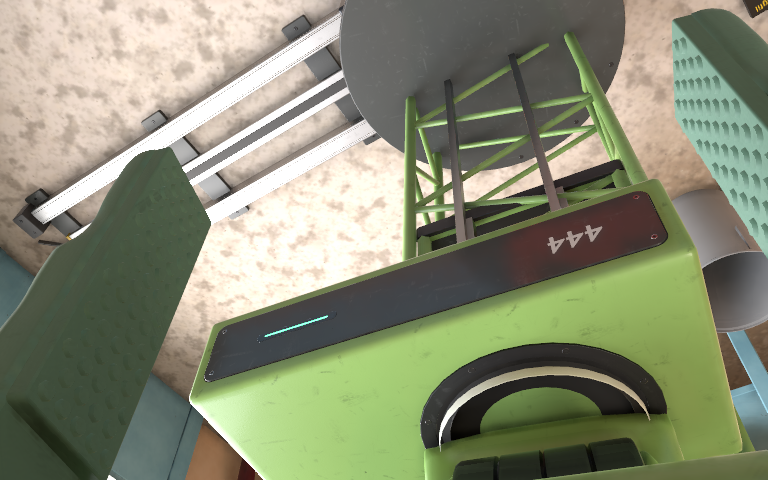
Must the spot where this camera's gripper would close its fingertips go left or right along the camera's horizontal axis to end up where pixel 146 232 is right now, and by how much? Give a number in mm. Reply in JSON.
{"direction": "left", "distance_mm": 53}

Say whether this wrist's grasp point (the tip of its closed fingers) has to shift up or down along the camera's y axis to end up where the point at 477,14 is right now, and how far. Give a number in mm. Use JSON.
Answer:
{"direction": "up", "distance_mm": 357}

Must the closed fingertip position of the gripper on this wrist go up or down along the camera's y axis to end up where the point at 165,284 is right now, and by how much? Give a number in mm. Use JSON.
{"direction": "down", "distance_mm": 32}

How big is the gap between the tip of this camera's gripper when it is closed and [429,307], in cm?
30.7

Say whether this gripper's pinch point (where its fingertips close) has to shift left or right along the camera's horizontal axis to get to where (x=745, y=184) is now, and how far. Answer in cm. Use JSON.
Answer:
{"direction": "right", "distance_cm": 4.9}

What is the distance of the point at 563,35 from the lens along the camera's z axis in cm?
115.4

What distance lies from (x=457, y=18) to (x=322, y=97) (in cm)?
44.0

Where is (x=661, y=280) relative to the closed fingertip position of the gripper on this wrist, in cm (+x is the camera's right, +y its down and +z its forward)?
(15.7, 4.7, 25.5)

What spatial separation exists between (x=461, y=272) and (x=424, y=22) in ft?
2.615

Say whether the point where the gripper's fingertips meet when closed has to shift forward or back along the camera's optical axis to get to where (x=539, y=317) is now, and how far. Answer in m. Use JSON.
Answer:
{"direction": "forward", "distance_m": 0.276}

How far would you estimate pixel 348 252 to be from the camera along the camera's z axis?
1793 mm

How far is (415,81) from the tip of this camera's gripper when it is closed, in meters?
1.103

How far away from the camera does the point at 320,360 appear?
17.89 inches

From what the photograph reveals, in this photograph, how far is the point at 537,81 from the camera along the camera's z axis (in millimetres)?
1207

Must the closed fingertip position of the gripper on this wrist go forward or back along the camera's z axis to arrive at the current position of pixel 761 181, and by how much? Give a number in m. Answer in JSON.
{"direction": "back", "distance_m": 0.047}

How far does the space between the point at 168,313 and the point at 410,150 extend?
3.154ft

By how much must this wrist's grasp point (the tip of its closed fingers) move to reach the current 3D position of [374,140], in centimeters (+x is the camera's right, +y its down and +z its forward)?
(-2.9, -20.8, 142.8)

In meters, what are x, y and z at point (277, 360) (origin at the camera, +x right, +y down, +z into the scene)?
(-0.074, 0.084, 0.471)

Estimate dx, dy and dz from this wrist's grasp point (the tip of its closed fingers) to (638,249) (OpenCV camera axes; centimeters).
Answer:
(14.4, 2.8, 25.7)

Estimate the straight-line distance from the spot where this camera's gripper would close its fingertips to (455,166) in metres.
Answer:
0.840
